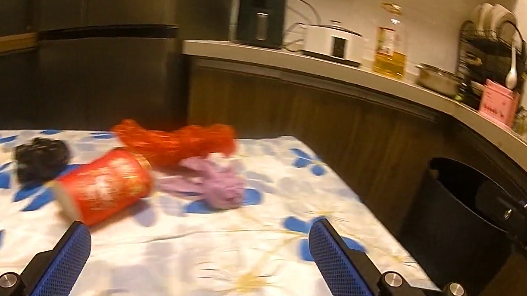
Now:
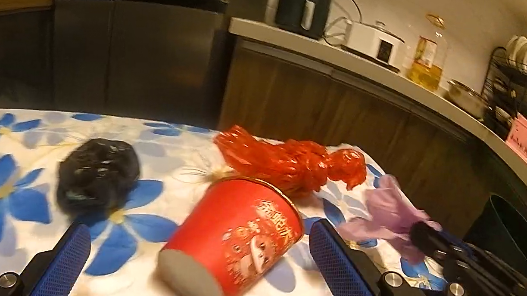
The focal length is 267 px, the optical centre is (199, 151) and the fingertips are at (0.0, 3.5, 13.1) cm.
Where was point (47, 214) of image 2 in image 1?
[9, 184]
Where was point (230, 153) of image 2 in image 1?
[124, 139]
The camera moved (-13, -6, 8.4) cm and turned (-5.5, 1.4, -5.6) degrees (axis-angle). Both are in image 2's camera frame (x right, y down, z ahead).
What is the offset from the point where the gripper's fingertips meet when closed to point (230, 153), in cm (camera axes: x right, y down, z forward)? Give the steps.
Match in image 1: (124, 139)
Lens distortion: small
With the camera's turn undone = (124, 139) rotated by (5.5, -1.4, 5.6) degrees = (119, 105)
Disparity in x = 119 - 230 = -111 px
Pixels from centre = 119 - 199 = -80 px
Depth = (focal length · move right - pixels from centre · move ahead) / disparity = (267 · (-13) - (-80) · 8.4) / (-111) = (-3471 - (-672)) / (-111) = -2799 / (-111) = 25.2 cm
Right of the camera = (x - centre x) · depth / focal length = (230 - 199) · 25.2 / 267 = 2.9 cm
Down from the camera = (y - centre y) · depth / focal length = (153 - 151) · 25.2 / 267 = 0.2 cm
Offset = (right, down, depth) - fingertips = (2.9, 0.2, 25.2) - (0.0, 3.5, 13.1) = (2.9, -3.3, 12.1) cm
Between the fingers? no
